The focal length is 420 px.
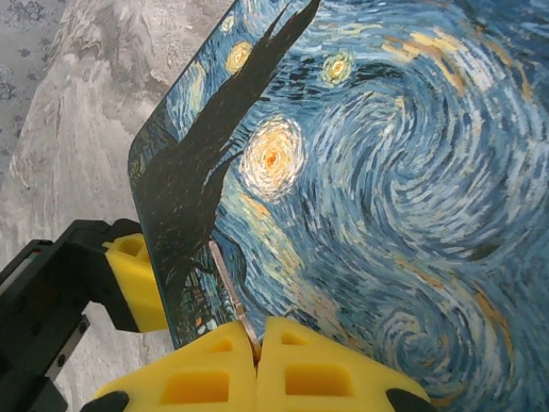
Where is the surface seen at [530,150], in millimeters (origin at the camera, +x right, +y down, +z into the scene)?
(46, -10, 76)

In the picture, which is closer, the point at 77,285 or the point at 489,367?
the point at 489,367

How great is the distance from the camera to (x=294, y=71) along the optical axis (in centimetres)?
11.7

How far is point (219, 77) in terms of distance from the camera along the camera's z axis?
139mm

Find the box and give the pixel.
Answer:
(410, 144)

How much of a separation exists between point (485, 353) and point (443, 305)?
0.034 ft

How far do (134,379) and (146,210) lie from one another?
9.4 cm

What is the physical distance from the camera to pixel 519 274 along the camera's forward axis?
74 mm

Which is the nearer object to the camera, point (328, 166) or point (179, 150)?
point (328, 166)

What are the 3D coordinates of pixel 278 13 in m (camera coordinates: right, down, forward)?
(0.001, -0.060, 0.127)

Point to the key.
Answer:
[226, 272]

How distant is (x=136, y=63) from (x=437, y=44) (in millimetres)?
304

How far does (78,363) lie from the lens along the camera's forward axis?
31.0 cm

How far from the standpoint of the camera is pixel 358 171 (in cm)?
9.8

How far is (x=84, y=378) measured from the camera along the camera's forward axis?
0.300 meters

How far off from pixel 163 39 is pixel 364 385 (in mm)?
313

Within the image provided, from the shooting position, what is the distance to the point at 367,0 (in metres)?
0.105

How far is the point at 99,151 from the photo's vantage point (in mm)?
353

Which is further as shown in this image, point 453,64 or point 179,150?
point 179,150
